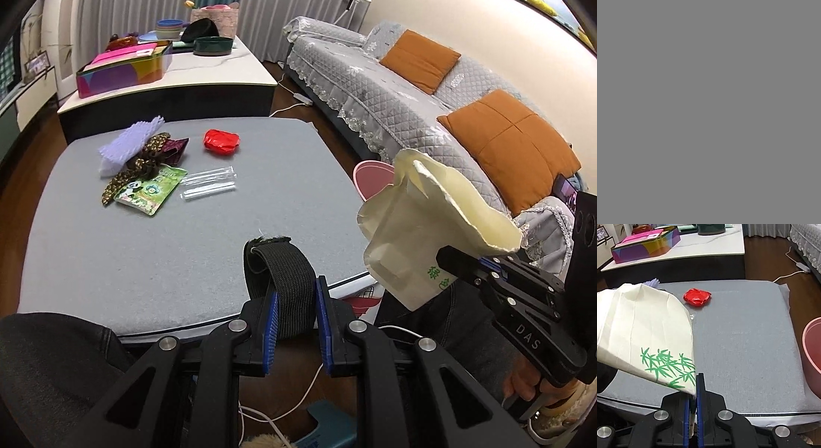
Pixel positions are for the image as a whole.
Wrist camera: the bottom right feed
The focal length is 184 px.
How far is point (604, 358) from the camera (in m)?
0.083
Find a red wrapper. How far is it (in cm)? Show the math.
Position in the image: (697, 296)
Edge pixels: (683, 295), (708, 301)
Apparent span = √((708 − 683)² + (301 − 295)²) = 26 px
Actual span ≈ 7.7 cm
Distance = focal length × actual span ÷ apparent span = 184 × 7.7 ÷ 26 = 54.5 cm
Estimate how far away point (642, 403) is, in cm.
32.7
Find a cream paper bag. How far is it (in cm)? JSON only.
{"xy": [632, 331], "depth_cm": 9.9}
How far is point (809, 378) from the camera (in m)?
0.370
